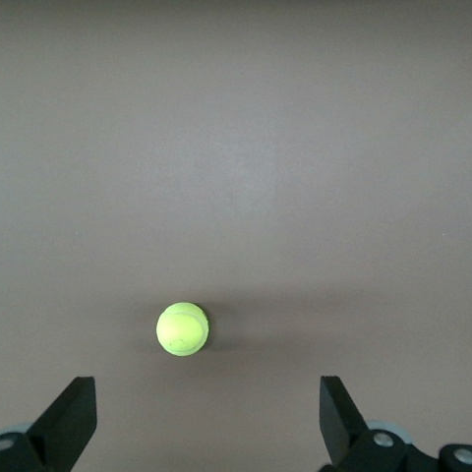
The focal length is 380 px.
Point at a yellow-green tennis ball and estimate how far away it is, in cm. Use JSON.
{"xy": [183, 324], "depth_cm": 45.9}
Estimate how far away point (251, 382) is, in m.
0.507
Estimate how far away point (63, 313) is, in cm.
49.6
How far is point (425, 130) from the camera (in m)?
0.464
